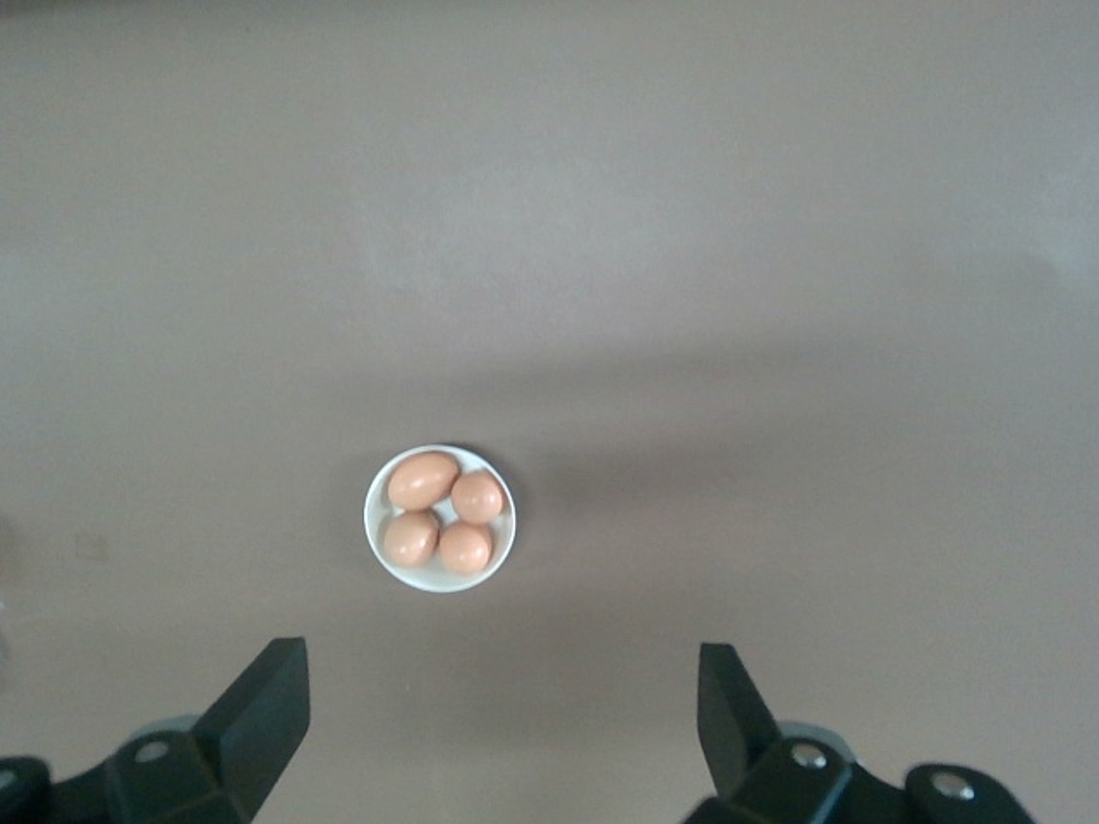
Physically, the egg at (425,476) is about 5.9 cm in length.
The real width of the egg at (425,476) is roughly 4.1 cm.
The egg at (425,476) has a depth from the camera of 52.1 cm.
